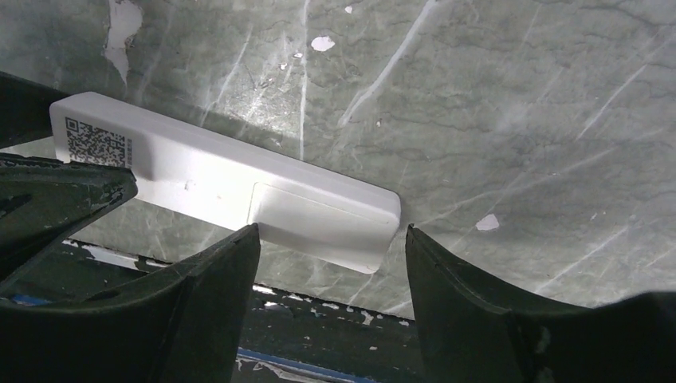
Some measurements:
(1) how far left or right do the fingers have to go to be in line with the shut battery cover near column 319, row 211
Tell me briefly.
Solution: My estimate is 0.5 cm to the left.
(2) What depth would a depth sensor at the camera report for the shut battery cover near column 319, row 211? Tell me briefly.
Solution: Somewhere near 14.3 cm.
